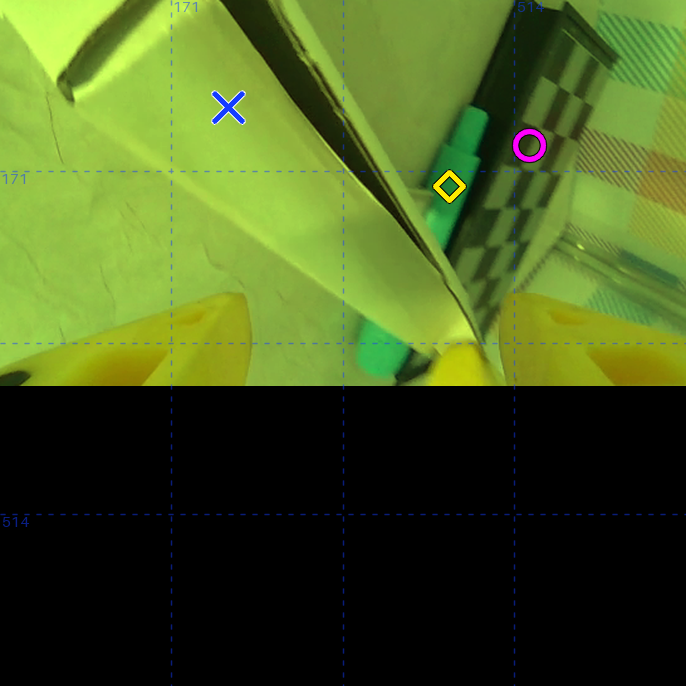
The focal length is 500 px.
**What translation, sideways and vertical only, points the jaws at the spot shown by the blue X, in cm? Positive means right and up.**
-2.5, 4.0

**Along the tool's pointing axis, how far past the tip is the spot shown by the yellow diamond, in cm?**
26.6

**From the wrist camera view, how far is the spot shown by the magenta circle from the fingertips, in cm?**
37.0

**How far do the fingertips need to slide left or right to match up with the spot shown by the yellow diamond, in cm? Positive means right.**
6.2

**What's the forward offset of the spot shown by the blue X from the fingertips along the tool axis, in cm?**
0.8

